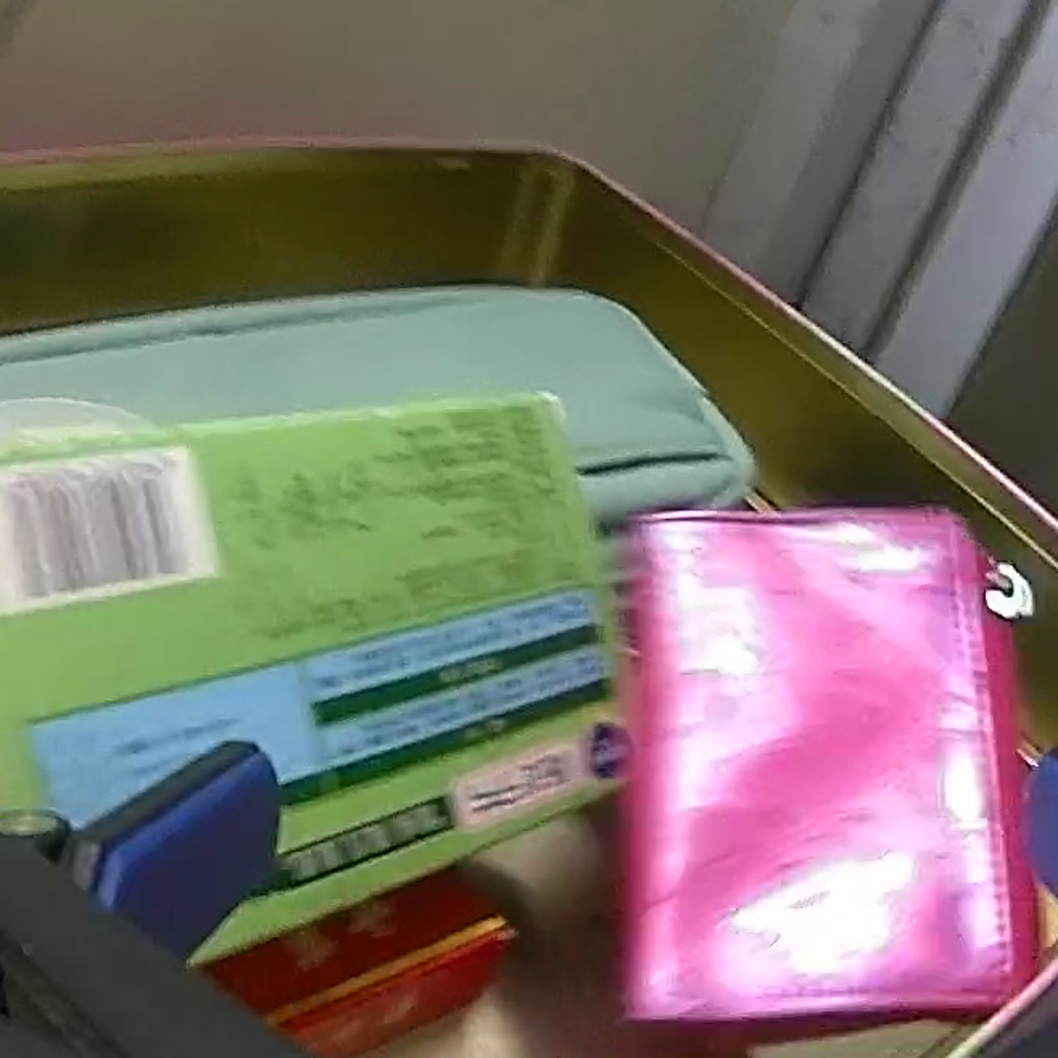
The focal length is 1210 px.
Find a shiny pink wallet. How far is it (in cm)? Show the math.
Location: (817, 762)
Endpoints: (620, 781), (1023, 751)
Size in the image = √((1023 − 620)² + (781 − 751)²) = 404 px
Actual size ≈ 7.1 cm
Distance from the camera = focal length × actual size / size in the image = 1210 × 7.1 / 404 = 21.3 cm
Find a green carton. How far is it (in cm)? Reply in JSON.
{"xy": [261, 617], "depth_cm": 18.4}
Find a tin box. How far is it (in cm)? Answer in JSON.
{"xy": [938, 440], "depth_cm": 32.6}
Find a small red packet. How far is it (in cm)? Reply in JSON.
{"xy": [374, 955], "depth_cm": 19.0}
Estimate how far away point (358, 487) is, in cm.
20.5
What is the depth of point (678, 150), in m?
0.548
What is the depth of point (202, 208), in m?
0.334
